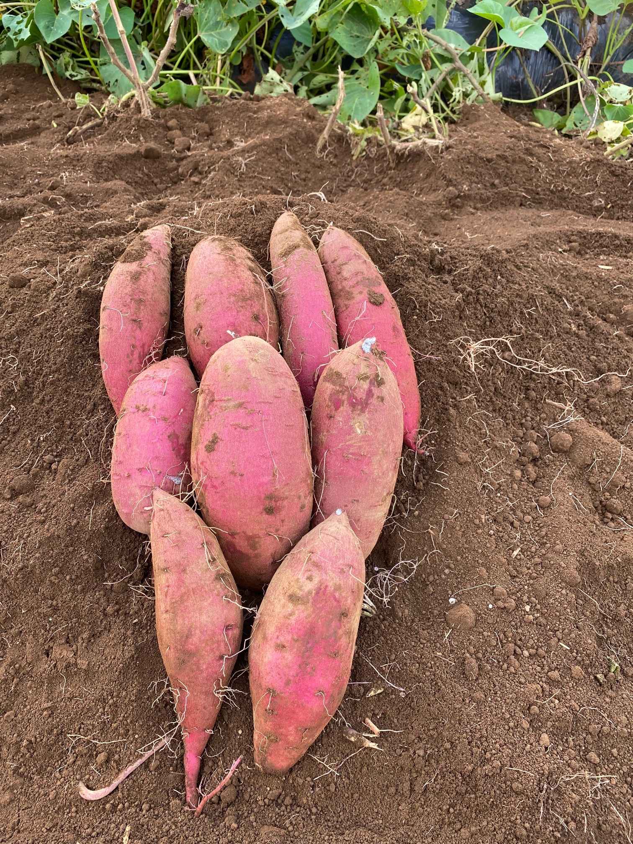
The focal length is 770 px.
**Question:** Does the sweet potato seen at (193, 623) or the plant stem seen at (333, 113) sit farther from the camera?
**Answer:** the plant stem

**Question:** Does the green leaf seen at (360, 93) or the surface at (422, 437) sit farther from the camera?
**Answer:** the green leaf seen at (360, 93)

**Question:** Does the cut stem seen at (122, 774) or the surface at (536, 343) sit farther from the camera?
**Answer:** the surface at (536, 343)

